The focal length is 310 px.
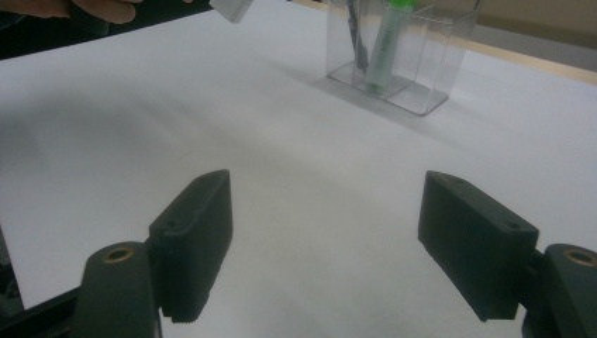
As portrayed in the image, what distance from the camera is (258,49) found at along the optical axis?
1.367 ft

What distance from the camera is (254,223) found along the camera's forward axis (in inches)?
8.03

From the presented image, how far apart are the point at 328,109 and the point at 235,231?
0.532ft

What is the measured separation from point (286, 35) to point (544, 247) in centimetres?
39.9

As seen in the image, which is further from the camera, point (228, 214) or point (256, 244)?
point (256, 244)

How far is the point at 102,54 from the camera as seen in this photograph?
413mm

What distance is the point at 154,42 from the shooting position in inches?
17.30

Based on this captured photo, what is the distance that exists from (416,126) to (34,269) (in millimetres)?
302

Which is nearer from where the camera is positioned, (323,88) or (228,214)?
(228,214)

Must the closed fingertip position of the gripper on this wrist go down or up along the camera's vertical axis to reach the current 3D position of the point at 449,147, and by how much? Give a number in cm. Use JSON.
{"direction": "up", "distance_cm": 2.5}

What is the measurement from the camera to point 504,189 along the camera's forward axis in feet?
0.728

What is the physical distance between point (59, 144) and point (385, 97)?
1.007 ft

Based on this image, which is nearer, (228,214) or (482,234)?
(482,234)

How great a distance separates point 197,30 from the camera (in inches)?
18.73

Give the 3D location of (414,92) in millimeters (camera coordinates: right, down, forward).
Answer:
(108, -71, 283)

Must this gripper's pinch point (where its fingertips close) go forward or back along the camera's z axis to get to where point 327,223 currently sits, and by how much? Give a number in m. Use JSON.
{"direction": "forward", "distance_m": 0.091}

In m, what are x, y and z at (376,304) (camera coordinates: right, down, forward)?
(0.042, 0.073, 0.163)

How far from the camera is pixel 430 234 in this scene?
0.315 feet

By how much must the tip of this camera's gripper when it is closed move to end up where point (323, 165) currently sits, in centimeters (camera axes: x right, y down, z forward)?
(1.1, -0.9, 13.2)

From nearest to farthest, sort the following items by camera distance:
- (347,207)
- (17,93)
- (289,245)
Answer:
(289,245) < (347,207) < (17,93)

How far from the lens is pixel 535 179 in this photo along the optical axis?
229 mm

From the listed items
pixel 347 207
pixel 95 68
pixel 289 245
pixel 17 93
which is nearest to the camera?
pixel 289 245

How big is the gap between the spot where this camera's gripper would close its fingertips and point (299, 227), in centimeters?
9.4

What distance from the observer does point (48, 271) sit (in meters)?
0.180

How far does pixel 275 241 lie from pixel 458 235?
12.8 centimetres

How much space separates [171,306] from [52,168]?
24.7 centimetres

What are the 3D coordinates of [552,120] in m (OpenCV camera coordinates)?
(0.239, -0.046, 0.284)
